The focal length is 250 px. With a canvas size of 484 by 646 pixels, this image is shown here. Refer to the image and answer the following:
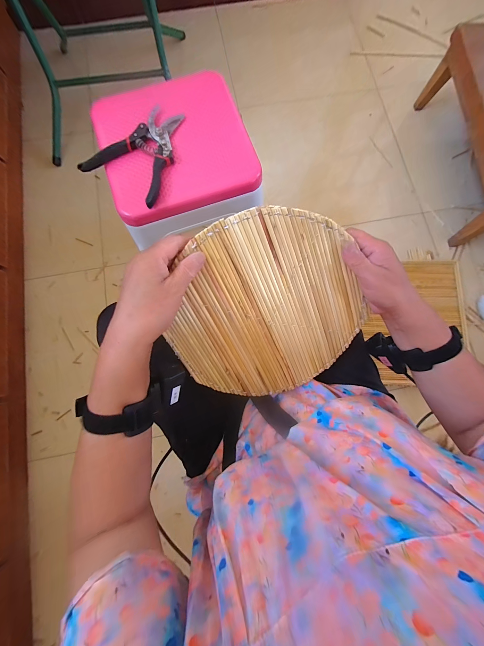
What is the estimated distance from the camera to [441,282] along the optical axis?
0.778 m

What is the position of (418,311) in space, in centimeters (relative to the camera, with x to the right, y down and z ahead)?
(21.4, -1.4, 29.8)

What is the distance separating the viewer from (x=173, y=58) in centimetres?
98.3

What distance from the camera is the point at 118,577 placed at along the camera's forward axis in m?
0.200

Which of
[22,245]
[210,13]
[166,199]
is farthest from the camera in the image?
[210,13]

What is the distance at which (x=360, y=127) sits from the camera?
0.935 m

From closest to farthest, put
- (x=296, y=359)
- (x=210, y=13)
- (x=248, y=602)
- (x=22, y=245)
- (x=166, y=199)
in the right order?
(x=248, y=602) < (x=296, y=359) < (x=166, y=199) < (x=22, y=245) < (x=210, y=13)

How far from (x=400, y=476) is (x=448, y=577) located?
0.079 m

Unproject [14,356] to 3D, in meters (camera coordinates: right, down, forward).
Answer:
(-0.641, 0.092, 0.697)

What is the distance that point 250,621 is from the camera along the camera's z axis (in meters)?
0.162

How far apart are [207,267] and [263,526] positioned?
0.259 meters

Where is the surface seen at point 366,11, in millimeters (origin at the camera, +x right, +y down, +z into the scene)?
(509, -1275, 1009)

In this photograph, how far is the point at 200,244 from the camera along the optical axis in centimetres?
26.8

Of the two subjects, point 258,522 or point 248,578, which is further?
point 258,522

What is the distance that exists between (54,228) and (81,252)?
131 mm

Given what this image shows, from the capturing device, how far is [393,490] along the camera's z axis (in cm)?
20.3

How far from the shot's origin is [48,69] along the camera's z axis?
0.784m

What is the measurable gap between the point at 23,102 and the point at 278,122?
95.0 cm

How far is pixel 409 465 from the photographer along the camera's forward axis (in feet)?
0.712

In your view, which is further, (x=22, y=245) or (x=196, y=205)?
(x=22, y=245)

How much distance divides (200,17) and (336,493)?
1.622 meters

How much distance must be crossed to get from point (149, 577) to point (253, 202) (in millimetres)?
530

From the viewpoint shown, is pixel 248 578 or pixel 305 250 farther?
pixel 305 250
